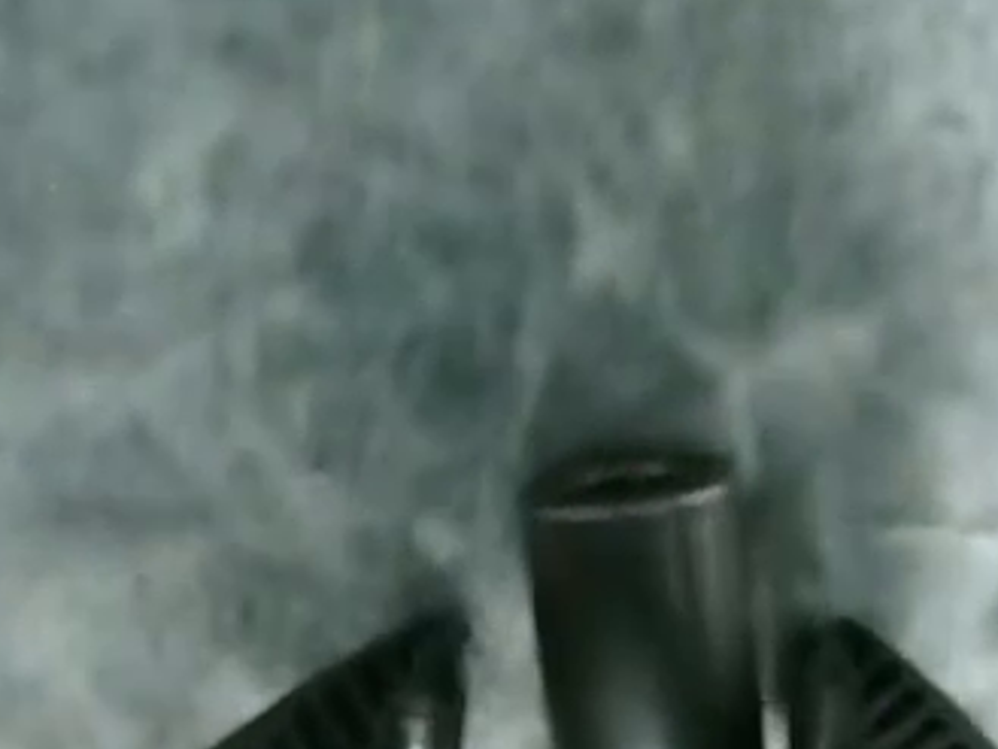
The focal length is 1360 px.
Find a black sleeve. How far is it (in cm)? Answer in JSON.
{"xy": [644, 686], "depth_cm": 9.5}
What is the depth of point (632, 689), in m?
0.10
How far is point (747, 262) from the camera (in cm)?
9.3
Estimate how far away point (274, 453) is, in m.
0.09
